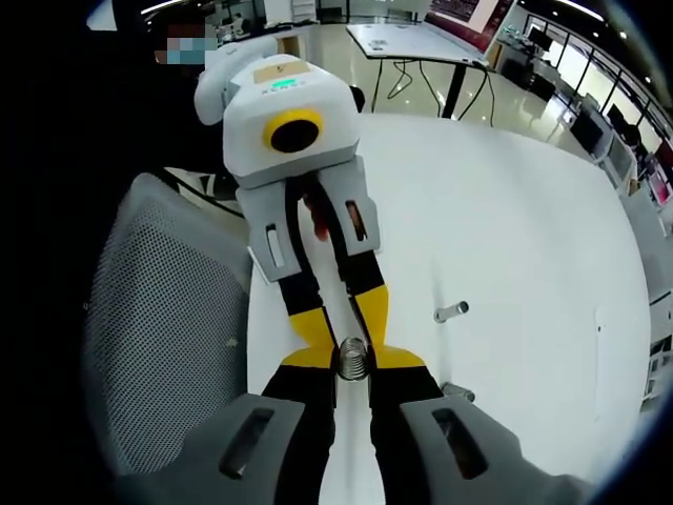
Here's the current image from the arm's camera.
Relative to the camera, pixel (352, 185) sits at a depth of 13.6 cm.
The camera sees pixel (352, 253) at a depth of 13.2 cm.
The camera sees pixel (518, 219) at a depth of 28.0 cm.
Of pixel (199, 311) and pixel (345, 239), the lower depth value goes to pixel (345, 239).
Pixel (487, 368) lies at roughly 19.5 cm from the camera.
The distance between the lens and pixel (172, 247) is 17.3 cm.
